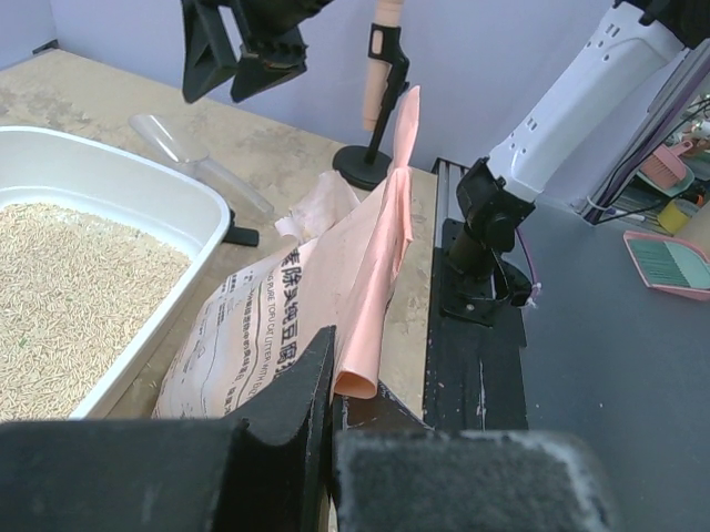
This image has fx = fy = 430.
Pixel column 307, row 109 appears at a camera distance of 78 cm.
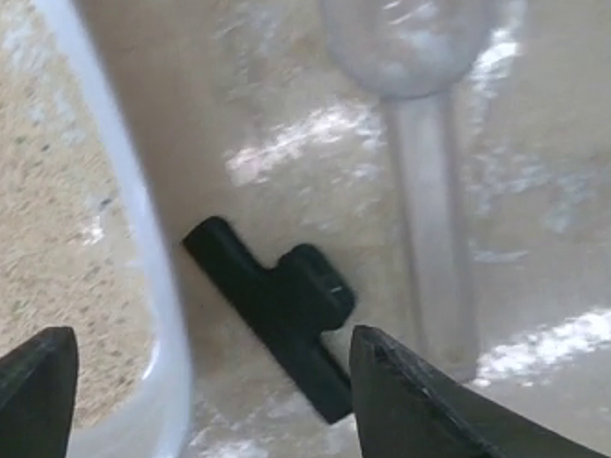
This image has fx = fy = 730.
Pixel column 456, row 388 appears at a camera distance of 11 cm.
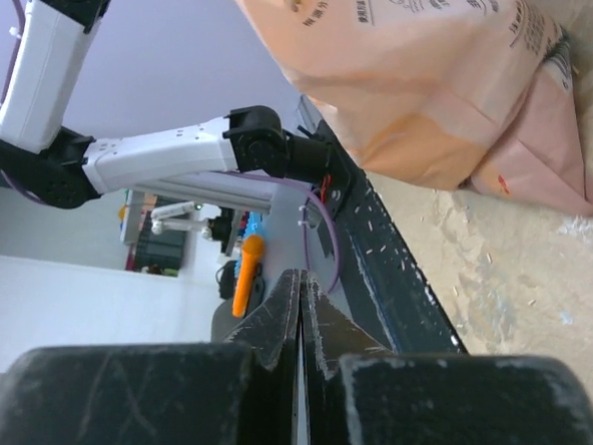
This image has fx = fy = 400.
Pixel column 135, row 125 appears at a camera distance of 79 cm.
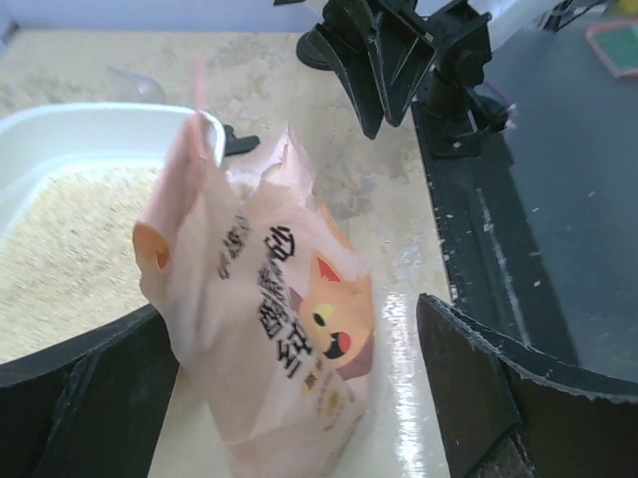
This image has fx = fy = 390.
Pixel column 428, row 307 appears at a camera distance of 14 cm.
